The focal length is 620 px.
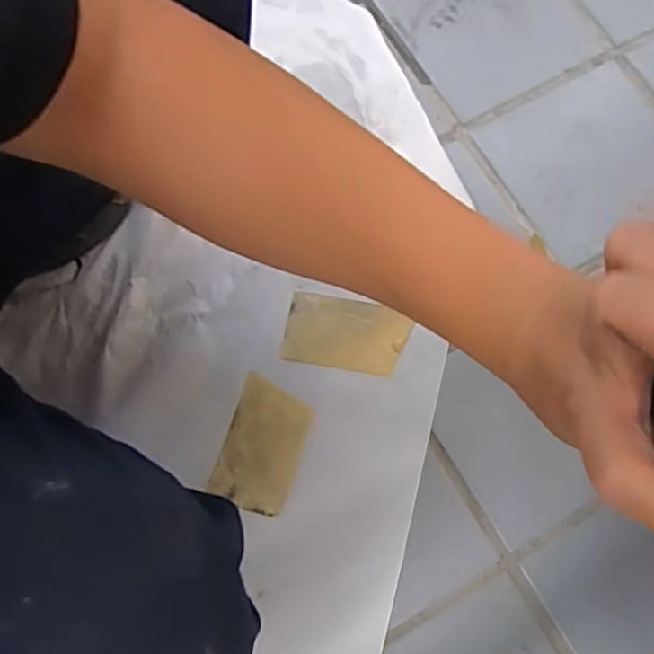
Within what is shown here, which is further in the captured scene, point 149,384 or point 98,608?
point 149,384

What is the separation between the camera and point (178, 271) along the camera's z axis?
682 millimetres

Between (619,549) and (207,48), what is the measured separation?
1.608ft

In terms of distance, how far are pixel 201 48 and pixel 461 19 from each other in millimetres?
558

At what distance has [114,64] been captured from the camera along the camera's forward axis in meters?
0.286

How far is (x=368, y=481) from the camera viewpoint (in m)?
0.573

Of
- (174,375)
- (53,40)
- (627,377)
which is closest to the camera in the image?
(627,377)

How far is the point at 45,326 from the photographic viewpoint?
2.227 feet

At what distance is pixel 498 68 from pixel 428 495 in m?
0.487

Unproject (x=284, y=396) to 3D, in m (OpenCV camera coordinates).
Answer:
(-0.037, 0.072, 0.615)

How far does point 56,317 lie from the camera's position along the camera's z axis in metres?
0.679

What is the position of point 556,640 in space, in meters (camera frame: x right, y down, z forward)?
(0.203, 0.279, 0.483)

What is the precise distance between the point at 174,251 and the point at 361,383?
240 millimetres

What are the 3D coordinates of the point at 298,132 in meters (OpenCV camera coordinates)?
(-0.009, -0.084, 0.305)

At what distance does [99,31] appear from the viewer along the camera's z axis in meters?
0.284

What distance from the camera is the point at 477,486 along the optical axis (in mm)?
580

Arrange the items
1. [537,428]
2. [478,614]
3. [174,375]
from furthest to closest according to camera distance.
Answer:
[174,375]
[537,428]
[478,614]

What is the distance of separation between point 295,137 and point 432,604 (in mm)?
417

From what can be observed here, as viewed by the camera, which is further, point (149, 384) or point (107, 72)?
point (149, 384)

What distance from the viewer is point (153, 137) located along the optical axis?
0.981 ft

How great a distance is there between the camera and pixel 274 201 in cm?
30.6

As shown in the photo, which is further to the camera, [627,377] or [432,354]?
[432,354]

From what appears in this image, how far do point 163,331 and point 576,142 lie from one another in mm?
480
